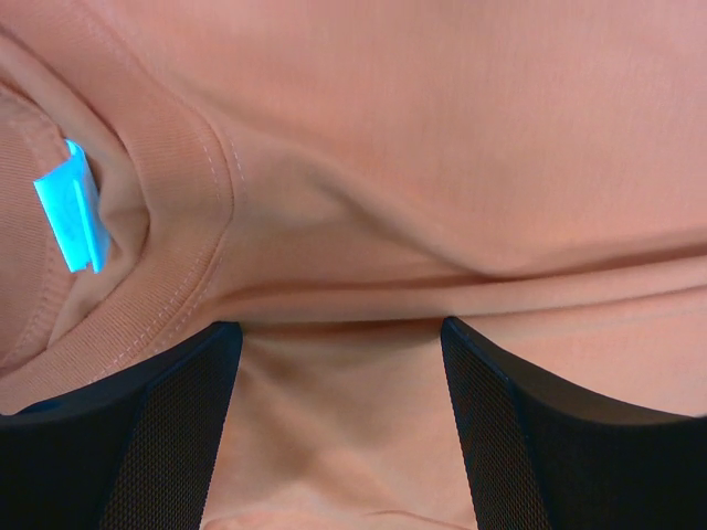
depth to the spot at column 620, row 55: 13 cm
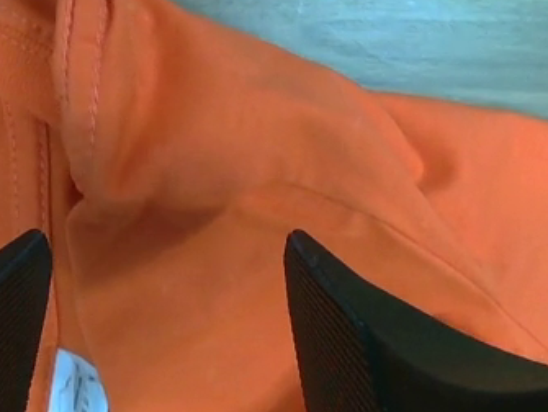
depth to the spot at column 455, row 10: 20 cm
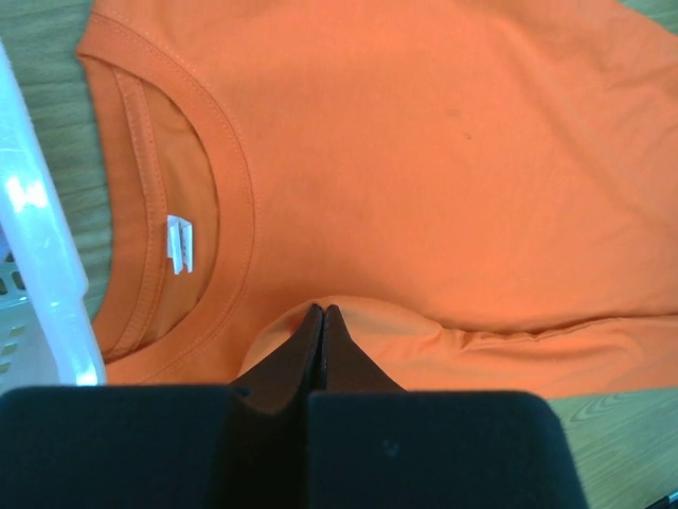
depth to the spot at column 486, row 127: 30 cm
